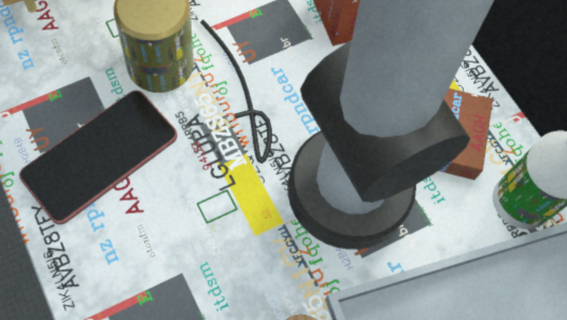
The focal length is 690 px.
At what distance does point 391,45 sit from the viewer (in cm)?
40.4

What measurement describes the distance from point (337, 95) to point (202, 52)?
0.278 metres

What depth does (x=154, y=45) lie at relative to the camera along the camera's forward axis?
2.144 ft

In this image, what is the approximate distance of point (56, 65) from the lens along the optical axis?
2.447 feet

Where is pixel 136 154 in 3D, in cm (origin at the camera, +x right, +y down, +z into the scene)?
(-15.2, -0.6, 70.2)

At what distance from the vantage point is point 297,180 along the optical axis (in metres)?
0.676

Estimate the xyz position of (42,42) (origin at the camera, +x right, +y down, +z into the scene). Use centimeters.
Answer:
(-27.0, -13.2, 75.6)

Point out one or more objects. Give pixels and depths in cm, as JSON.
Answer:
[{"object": "phone", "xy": [97, 156], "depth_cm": 69.8}]

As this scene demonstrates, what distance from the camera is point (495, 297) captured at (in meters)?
0.679

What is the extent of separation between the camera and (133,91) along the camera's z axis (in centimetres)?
73.1

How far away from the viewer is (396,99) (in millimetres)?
455

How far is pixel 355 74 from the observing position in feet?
1.521
